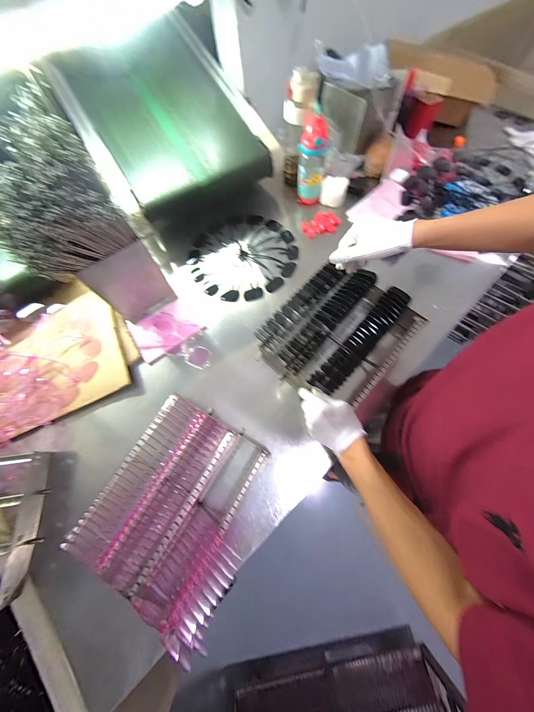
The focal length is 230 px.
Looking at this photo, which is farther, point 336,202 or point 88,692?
point 336,202

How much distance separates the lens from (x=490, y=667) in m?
0.192

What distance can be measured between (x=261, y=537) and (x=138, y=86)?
1.157 m

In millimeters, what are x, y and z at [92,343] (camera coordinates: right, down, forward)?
(-448, -33, 596)

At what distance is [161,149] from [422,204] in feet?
2.653

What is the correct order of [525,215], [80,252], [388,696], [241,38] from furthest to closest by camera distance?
[388,696]
[241,38]
[80,252]
[525,215]

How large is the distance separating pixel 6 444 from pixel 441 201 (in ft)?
4.371

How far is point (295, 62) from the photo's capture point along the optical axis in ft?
2.602

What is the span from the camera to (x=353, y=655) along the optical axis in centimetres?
88.8

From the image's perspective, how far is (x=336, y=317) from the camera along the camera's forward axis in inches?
20.58

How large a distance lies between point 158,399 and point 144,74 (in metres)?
0.881

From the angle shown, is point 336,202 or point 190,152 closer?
point 190,152

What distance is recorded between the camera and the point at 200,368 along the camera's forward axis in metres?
0.579

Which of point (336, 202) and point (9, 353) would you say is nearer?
point (9, 353)

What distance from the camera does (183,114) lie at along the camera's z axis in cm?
68.5

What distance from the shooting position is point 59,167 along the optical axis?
331 mm

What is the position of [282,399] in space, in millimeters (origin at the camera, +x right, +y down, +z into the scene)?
(38, 109, 579)

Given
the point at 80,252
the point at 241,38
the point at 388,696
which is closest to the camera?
the point at 80,252

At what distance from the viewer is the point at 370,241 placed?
1.347 feet

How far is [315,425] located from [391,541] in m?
0.185

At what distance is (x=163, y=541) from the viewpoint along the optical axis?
0.405m

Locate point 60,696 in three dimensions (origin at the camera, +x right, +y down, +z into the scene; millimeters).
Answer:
(-311, 513, 349)

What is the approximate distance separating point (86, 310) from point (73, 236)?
300 mm
